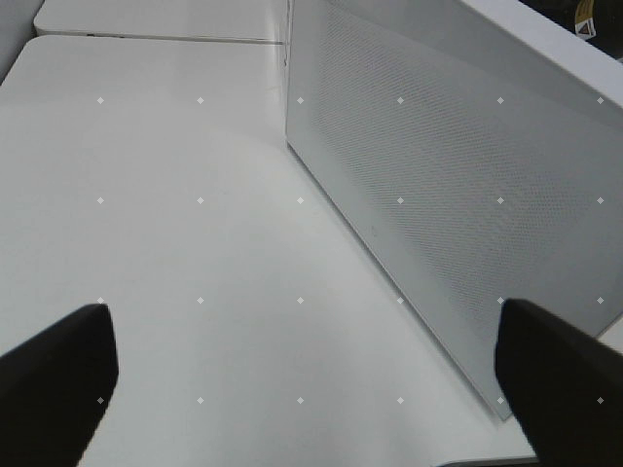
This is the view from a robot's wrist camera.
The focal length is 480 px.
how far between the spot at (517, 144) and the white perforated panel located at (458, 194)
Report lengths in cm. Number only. 6.1
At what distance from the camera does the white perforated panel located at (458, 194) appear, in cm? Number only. 31.2
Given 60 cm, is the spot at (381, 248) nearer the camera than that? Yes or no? yes
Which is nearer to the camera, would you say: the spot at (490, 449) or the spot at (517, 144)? spot at (517, 144)
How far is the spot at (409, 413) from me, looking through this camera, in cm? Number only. 35.5
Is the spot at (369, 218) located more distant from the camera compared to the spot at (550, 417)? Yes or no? yes
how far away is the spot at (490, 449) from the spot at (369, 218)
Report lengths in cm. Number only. 19.8
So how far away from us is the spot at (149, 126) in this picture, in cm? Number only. 54.7
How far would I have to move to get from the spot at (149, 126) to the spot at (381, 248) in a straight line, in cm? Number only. 30.1
